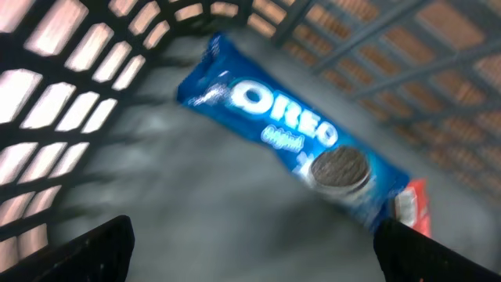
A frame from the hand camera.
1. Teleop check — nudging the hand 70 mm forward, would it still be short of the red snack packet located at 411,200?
yes
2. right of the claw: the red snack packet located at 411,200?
yes
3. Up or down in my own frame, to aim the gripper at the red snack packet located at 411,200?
down
